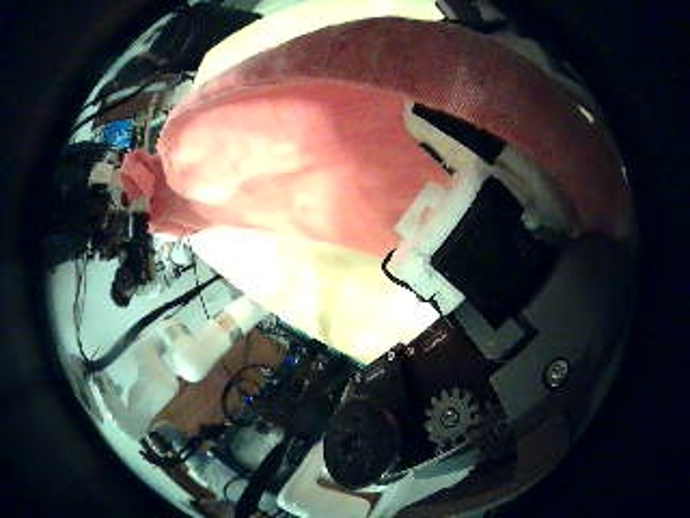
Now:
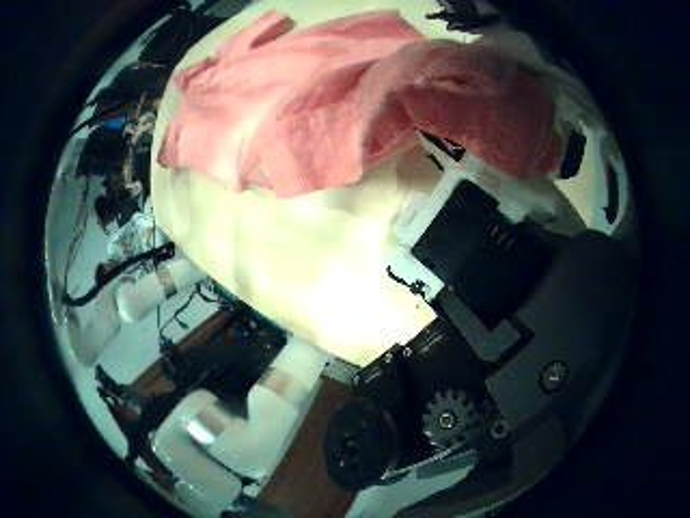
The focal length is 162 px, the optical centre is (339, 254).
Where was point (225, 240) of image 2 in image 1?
[332, 304]
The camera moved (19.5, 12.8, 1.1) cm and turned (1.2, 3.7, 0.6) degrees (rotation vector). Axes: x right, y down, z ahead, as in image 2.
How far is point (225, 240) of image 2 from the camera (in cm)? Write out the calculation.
Same point in image 1: (332, 304)
Lens distortion: too large to triangulate
Depth ≈ 28.1 cm
